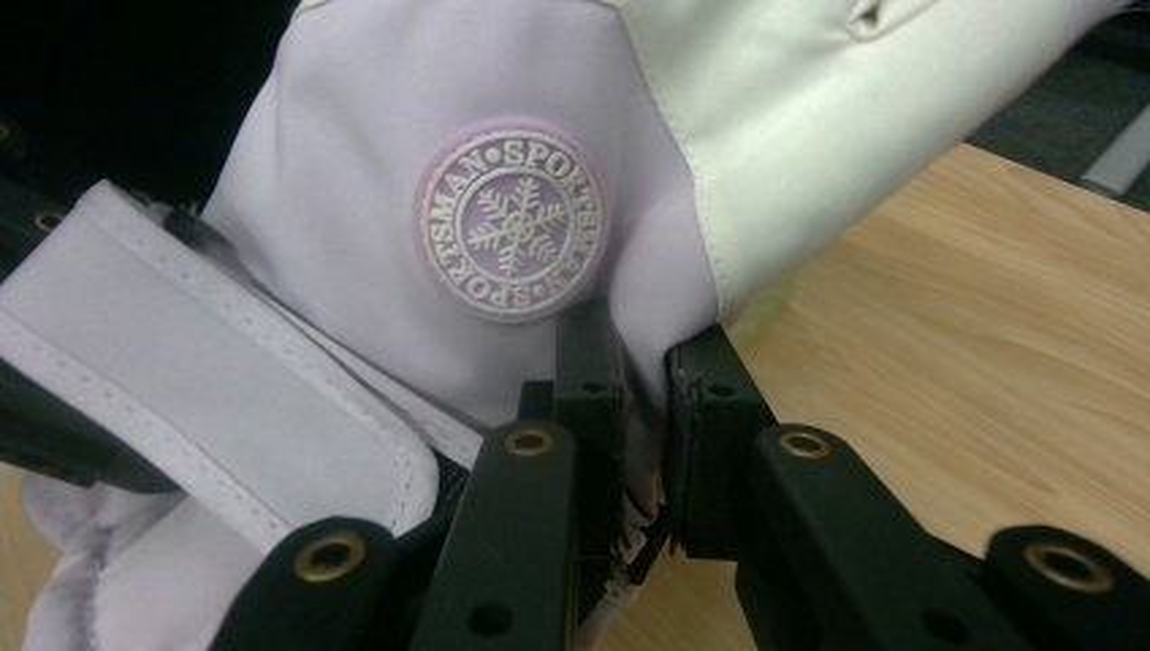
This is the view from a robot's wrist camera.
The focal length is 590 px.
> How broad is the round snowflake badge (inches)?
1.2
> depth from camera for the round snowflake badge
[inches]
3.8
